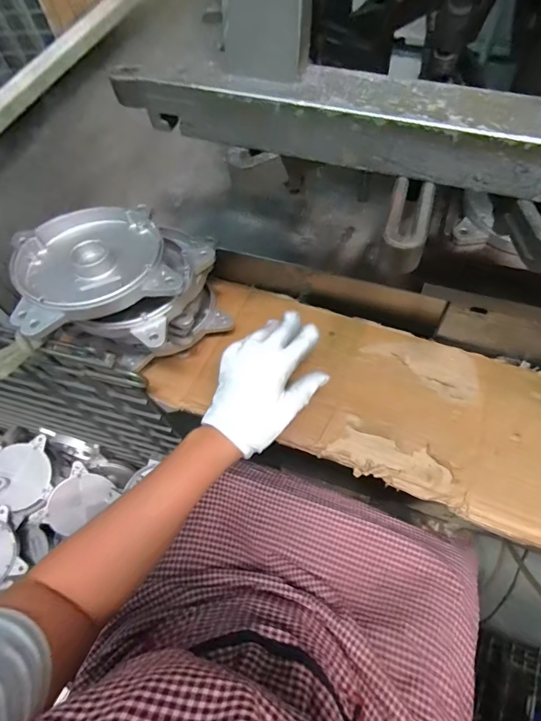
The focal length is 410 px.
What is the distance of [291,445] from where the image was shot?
0.46m

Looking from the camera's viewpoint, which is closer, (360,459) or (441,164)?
(441,164)

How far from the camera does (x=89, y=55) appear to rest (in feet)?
1.77

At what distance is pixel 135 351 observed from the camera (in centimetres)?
51.4

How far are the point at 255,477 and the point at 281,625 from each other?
22.5 centimetres

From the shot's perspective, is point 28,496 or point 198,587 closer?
point 198,587

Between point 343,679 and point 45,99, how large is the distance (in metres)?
0.72

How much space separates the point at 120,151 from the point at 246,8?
42.2cm

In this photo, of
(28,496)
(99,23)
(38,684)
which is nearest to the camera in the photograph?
(38,684)

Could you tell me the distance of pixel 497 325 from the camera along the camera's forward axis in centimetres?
47.9

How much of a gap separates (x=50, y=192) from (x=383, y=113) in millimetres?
472

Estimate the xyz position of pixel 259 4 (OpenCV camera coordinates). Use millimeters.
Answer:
(-6, -231, 288)

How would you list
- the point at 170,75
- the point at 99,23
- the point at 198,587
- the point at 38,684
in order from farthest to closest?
the point at 99,23, the point at 198,587, the point at 170,75, the point at 38,684

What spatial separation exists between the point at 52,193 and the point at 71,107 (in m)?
0.11

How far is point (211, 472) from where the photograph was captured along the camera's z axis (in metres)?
0.40

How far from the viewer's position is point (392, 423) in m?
0.47

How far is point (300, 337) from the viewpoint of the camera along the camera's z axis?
44.7 cm

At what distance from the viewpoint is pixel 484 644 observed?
2.751 ft

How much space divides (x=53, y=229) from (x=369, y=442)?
417 millimetres

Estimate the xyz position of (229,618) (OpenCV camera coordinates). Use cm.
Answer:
(-4.5, 28.3, 42.8)

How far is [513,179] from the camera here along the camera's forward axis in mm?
279

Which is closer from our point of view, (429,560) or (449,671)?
(449,671)

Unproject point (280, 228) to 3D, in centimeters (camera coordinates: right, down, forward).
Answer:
(1.6, -18.1, 58.8)
